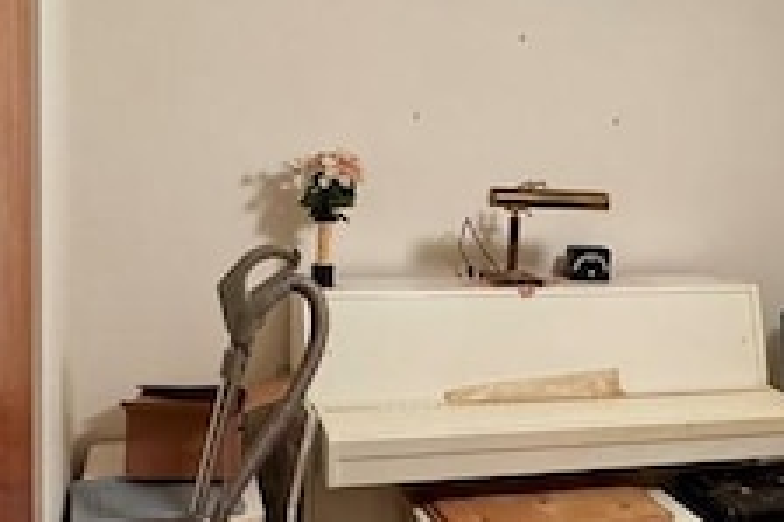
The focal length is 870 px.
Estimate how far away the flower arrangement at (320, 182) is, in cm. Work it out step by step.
Edges: (286, 182), (362, 182)
Actual size ≈ 21.4 cm
Apparent size = 362 - 286 = 76 px
Distance from the camera = focal length * actual size / apparent size = 870 * 21.4 / 76 = 245.0 cm
